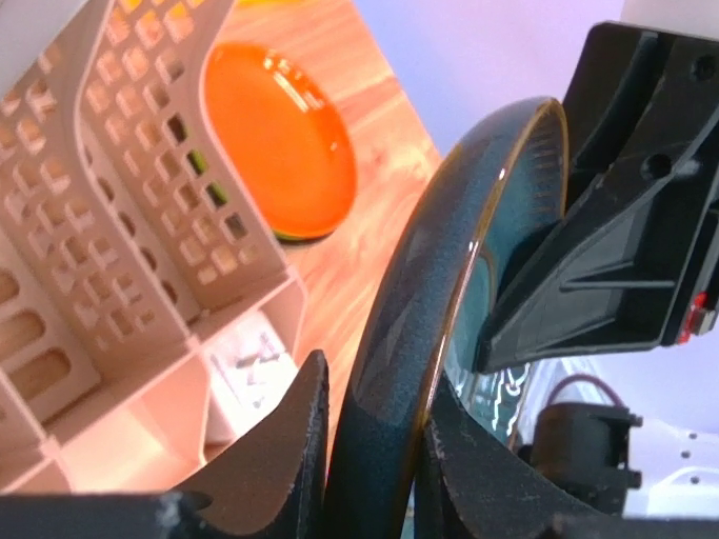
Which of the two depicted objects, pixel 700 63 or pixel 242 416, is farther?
pixel 242 416

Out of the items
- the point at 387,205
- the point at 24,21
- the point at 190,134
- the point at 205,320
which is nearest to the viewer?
the point at 24,21

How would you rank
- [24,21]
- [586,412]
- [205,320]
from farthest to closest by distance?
[586,412], [205,320], [24,21]

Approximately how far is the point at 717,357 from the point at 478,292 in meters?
0.672

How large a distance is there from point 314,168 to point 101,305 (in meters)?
0.225

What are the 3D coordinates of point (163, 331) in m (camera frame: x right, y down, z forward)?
(-0.092, 0.029, 0.323)

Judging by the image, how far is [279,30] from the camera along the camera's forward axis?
58.1 cm

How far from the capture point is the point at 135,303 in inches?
12.85

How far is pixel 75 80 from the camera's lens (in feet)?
0.924

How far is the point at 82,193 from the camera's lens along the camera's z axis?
31.0cm

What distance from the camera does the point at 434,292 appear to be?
10.5cm

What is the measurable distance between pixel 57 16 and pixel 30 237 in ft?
0.547

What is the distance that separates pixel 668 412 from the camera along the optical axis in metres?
0.802

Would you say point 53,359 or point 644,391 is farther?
point 644,391

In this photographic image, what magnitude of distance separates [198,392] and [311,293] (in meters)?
0.193

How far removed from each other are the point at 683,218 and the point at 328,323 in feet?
1.102

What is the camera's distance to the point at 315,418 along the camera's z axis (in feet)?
0.340

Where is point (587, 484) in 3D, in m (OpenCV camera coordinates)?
(0.153, 0.144, 0.448)

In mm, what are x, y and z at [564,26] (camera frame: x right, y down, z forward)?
(191, -226, 635)

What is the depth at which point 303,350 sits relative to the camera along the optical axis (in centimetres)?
49.0

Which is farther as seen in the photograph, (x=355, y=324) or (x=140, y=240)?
(x=355, y=324)

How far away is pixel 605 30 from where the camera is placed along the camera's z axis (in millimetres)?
230

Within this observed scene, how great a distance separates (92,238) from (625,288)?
234 millimetres
